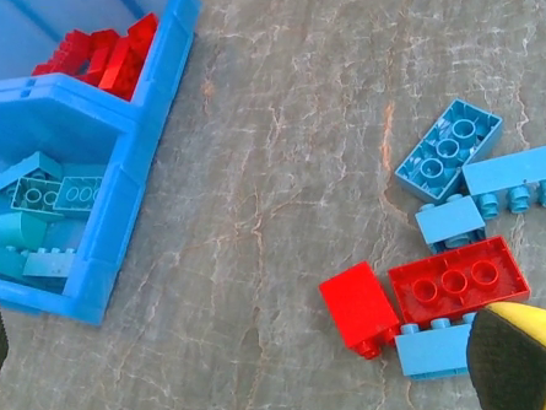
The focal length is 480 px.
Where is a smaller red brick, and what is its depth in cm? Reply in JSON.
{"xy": [360, 307], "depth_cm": 26.4}
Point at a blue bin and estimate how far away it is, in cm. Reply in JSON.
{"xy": [140, 178], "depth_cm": 38.8}
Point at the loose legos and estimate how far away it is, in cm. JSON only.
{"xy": [448, 221], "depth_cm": 26.4}
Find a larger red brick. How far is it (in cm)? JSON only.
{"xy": [458, 279], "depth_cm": 26.0}
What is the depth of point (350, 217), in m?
0.325
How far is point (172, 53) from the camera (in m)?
0.430
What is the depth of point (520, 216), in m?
0.278
